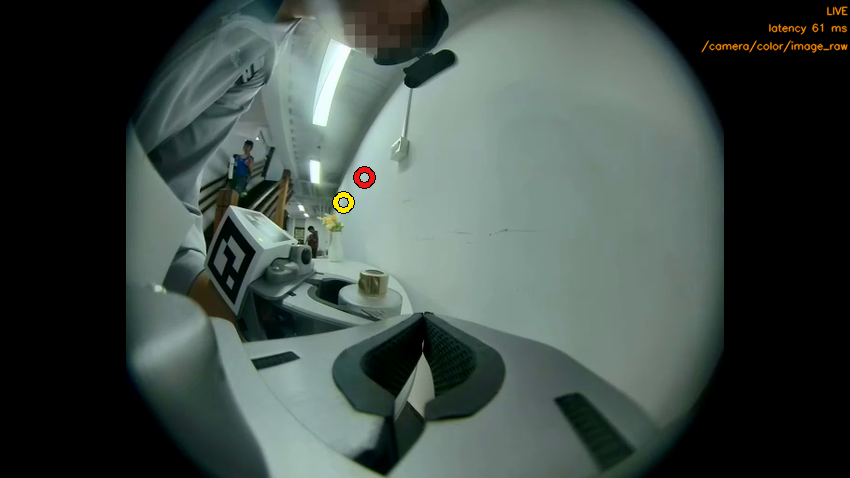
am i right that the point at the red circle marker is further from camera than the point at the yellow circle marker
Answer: no
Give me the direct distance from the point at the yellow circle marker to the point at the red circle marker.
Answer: It comes to 1361 millimeters.
